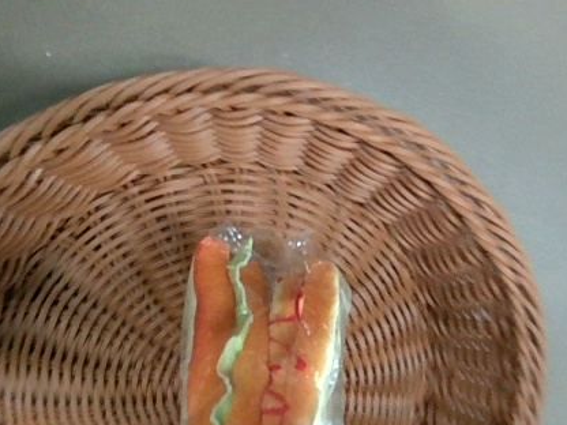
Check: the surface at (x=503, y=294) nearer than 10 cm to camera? Nope.
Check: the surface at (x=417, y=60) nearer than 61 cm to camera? Yep.
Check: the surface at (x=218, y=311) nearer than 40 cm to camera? Yep.
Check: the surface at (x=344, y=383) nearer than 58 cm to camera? Yep.
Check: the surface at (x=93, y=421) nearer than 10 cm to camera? Nope.
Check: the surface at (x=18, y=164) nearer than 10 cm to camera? Nope.
